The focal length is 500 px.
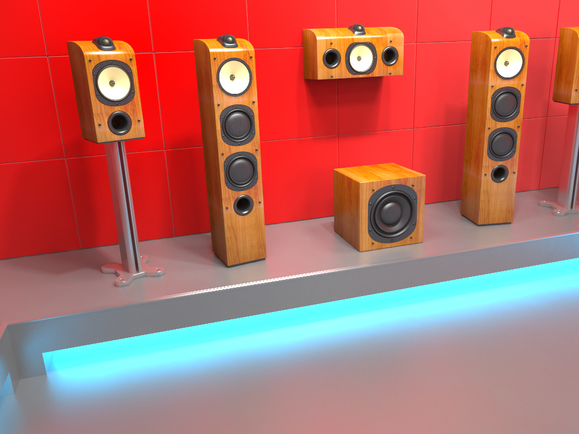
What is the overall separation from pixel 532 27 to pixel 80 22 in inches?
104

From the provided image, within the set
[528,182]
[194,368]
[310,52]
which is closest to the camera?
[194,368]

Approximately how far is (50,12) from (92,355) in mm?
1608

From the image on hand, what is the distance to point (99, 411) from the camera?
1.82 meters

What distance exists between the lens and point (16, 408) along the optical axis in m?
1.85

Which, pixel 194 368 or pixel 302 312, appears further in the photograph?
pixel 302 312

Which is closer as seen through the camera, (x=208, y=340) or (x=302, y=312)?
(x=208, y=340)

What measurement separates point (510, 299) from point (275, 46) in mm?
1799

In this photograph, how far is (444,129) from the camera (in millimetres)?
3160

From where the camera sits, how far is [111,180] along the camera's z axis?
2254 mm

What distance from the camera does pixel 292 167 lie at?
9.65 feet

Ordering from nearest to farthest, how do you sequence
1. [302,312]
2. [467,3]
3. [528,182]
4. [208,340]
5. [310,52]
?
[208,340], [302,312], [310,52], [467,3], [528,182]

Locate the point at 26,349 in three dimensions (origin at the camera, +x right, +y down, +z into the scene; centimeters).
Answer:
(-105, 53, 200)

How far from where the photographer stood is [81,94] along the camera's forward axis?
6.89ft

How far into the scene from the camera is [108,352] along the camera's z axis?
219 centimetres

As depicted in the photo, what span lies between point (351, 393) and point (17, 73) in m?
2.12

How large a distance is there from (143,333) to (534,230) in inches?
81.6

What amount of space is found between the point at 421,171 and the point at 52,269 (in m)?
2.21

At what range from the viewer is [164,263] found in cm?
249

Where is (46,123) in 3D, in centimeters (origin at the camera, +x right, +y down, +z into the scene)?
(-122, -47, 251)

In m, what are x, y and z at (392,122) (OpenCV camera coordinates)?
(0.63, -0.57, 3.05)

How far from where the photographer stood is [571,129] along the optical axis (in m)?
2.89

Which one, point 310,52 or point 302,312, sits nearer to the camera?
point 302,312
